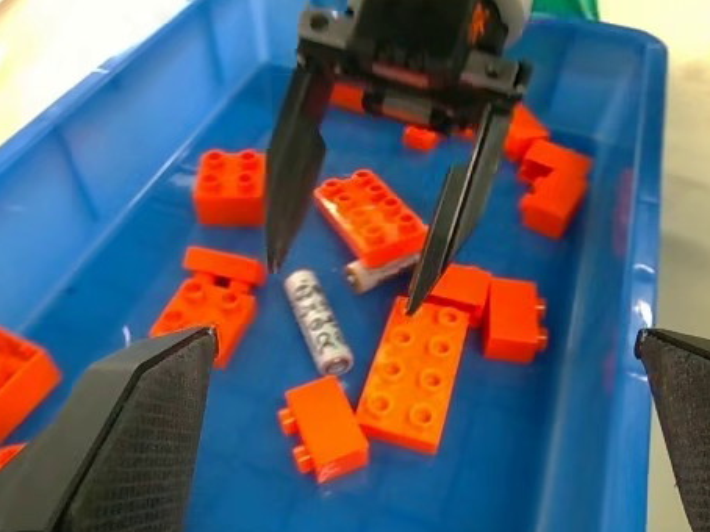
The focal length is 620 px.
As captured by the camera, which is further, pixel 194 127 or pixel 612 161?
pixel 194 127

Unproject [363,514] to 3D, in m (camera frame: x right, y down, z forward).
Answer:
(0.003, 0.081, 0.196)

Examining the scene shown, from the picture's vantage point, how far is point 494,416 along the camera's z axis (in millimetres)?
220

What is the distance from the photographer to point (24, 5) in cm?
43.1

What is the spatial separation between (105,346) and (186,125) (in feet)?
0.431

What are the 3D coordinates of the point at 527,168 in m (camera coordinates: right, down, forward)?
(0.085, -0.048, 0.303)

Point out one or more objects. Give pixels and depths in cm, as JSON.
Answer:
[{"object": "long orange brick", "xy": [413, 362], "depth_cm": 22.4}]

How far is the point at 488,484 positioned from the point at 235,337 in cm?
10.7

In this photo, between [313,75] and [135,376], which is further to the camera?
[313,75]

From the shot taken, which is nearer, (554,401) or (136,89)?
(554,401)

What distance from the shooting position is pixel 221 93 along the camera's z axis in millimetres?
344

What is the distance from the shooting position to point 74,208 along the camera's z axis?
0.257 m

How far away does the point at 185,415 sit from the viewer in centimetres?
8.6

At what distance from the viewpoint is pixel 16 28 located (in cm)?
41.0

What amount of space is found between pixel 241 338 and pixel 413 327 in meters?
0.067

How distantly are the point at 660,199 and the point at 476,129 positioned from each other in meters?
0.073

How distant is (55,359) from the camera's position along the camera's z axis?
233mm

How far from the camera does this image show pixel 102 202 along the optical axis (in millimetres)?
271
